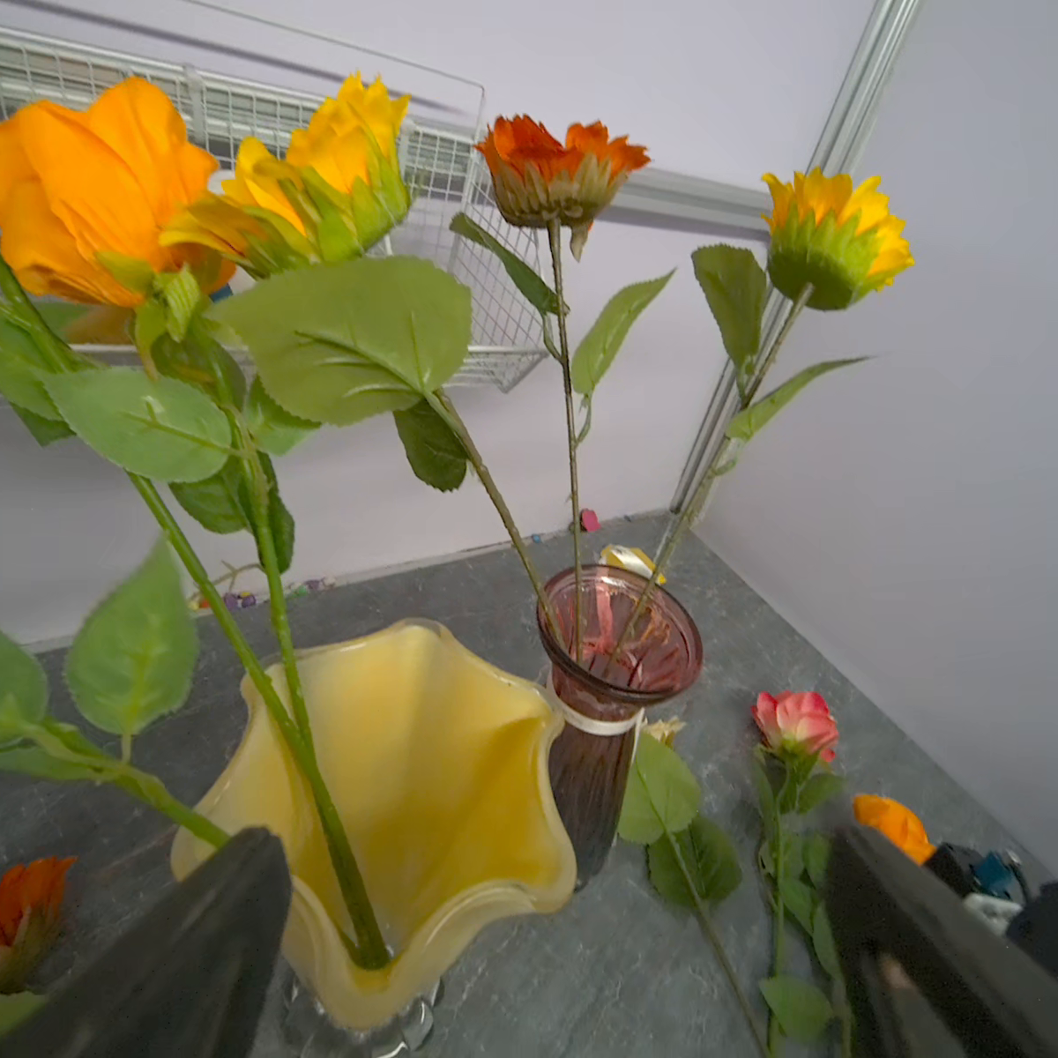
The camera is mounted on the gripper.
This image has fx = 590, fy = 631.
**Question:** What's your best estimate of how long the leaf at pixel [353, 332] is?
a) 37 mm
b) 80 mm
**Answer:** b

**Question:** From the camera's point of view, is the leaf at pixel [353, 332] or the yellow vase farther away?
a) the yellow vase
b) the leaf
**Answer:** a

